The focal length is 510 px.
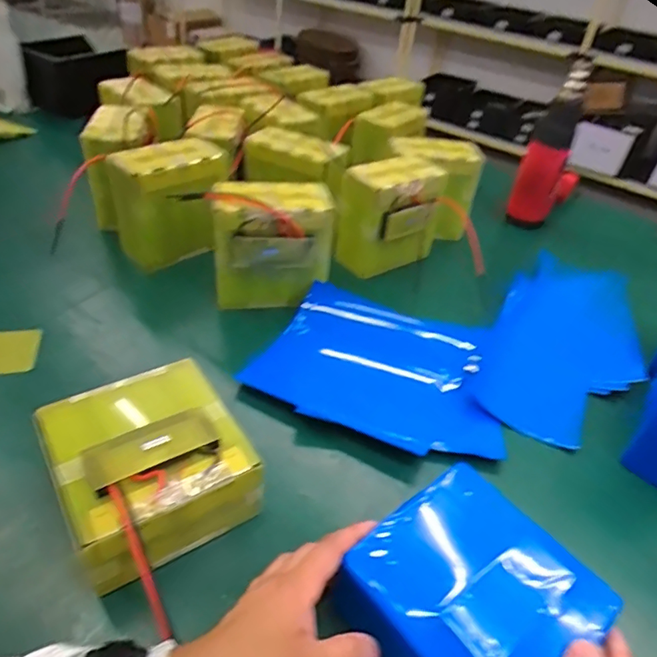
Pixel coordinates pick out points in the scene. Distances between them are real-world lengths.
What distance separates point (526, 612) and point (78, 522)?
30.9 cm

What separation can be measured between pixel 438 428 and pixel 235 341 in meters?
0.28

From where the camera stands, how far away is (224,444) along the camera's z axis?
41.5 cm

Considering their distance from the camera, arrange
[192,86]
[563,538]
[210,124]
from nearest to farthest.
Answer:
[563,538] → [210,124] → [192,86]

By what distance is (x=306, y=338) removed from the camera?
593mm

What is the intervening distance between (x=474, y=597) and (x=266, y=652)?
13.8cm

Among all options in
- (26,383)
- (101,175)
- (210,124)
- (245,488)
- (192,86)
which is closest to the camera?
(245,488)

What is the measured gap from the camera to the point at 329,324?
0.62m

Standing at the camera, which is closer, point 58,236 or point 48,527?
point 48,527

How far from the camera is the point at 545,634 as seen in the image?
0.32 m

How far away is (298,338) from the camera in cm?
59.8

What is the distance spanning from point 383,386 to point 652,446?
273 mm

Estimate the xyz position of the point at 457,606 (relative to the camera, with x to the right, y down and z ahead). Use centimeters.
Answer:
(8.4, 18.0, 33.4)

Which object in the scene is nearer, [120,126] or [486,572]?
[486,572]

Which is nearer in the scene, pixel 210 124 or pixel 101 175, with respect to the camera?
pixel 101 175

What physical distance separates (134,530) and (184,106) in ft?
2.67

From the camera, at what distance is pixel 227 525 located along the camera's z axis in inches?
16.89

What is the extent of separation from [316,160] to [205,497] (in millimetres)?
530

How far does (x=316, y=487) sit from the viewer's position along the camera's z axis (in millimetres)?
494

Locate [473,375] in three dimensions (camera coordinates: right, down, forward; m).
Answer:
(0.172, 0.056, 0.610)

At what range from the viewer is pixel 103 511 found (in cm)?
36.5

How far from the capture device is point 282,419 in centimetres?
55.2

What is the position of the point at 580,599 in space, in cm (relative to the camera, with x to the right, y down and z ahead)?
(16.8, 18.0, 34.2)
